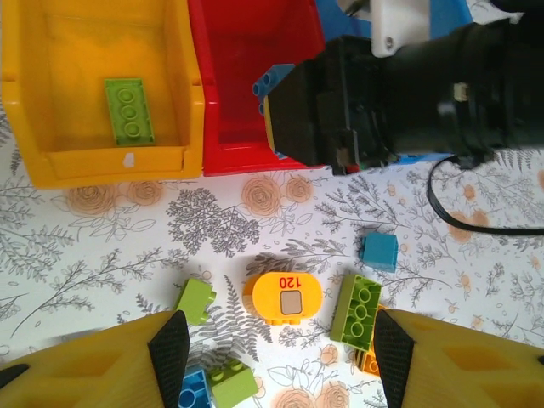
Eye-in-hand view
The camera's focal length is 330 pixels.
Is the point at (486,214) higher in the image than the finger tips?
Yes.
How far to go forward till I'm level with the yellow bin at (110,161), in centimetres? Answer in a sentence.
I'd say 16.2 centimeters.
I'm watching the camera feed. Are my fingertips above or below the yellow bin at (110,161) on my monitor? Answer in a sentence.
The fingertips appear below the yellow bin at (110,161) in the image.
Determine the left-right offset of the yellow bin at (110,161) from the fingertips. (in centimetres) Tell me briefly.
For the yellow bin at (110,161): 12.3 centimeters left.
